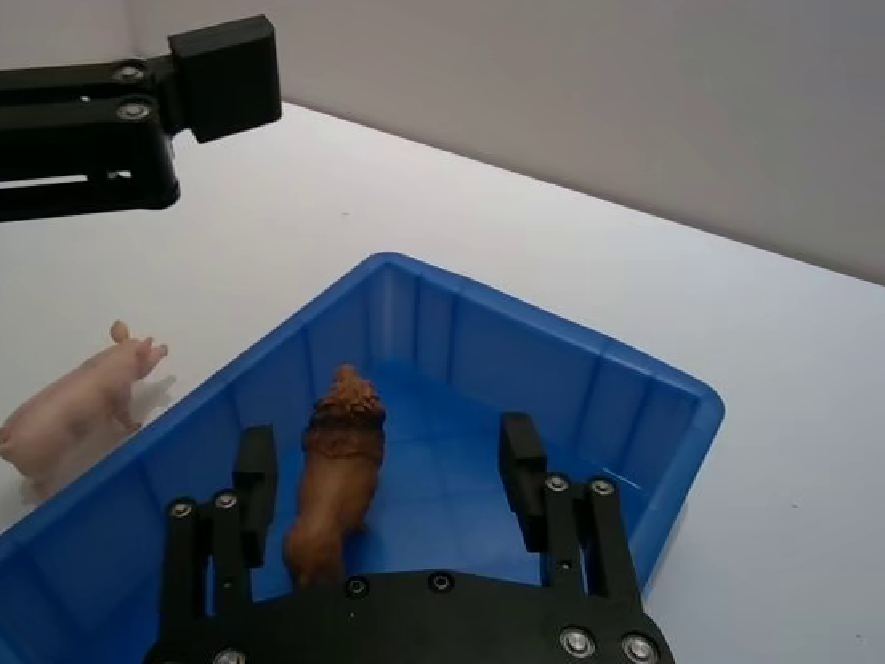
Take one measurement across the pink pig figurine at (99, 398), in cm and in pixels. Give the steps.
True size ≈ 8.9 cm
Endpoints: (20, 469), (160, 345)
Apparent size = √((160 − 20)² + (469 − 345)²) = 187 px
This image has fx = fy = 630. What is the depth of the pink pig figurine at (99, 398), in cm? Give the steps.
Depth = focal length × true size / apparent size = 630 × 8.9 / 187 = 30.0 cm
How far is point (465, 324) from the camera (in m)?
0.317
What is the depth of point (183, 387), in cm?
37.4
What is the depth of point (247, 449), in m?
0.162
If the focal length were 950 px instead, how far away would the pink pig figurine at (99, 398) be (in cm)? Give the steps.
Depth = focal length × true size / apparent size = 950 × 8.9 / 187 = 45.2 cm
